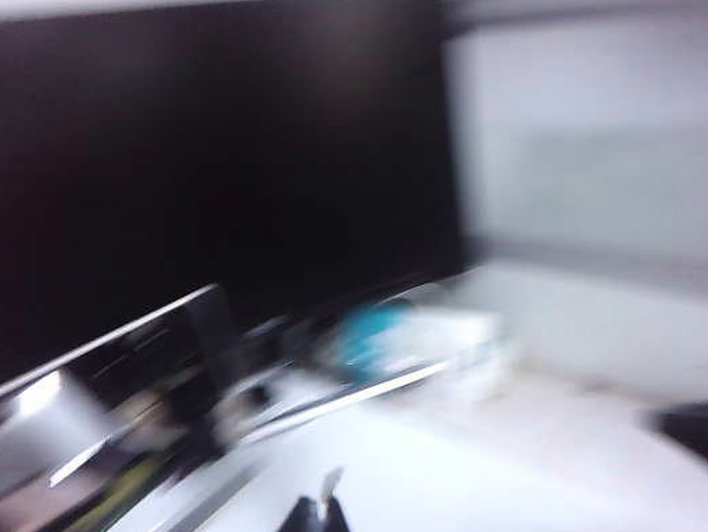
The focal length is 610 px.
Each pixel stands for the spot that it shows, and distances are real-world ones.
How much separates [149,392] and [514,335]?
435 mm

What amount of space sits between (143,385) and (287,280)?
172mm

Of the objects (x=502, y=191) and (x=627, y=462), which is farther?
(x=502, y=191)

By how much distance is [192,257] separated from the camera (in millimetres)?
588

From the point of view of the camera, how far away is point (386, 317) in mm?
734

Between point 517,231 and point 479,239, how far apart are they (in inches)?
2.08

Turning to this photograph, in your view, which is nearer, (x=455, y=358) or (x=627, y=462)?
(x=627, y=462)

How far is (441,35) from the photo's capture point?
0.656 meters

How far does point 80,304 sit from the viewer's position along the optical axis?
55.4 cm

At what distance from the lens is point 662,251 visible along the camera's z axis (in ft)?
2.042

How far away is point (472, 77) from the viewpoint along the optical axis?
2.317 feet

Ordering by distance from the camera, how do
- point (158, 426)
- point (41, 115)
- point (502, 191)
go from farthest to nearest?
1. point (502, 191)
2. point (158, 426)
3. point (41, 115)

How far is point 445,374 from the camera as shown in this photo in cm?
70.4

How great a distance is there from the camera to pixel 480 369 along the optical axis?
71.2 cm

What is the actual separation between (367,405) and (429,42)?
0.389 meters

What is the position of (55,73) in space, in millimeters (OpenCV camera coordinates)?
(-234, -151, 498)

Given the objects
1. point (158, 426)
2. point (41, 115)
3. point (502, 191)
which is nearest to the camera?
point (41, 115)

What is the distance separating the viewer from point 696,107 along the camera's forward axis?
0.568 m

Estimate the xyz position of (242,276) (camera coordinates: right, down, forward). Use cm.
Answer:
(-11.1, 1.0, 61.6)

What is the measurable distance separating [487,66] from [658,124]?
0.649 ft

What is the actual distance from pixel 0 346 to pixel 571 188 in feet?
1.887

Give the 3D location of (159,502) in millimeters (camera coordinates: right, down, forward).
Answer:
(-170, 208, 547)
